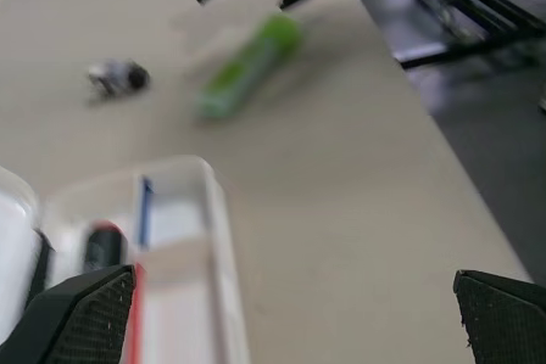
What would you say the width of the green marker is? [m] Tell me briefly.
In reality, the green marker is 0.02 metres wide.
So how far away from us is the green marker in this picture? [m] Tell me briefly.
The range from the camera to the green marker is 0.32 metres.
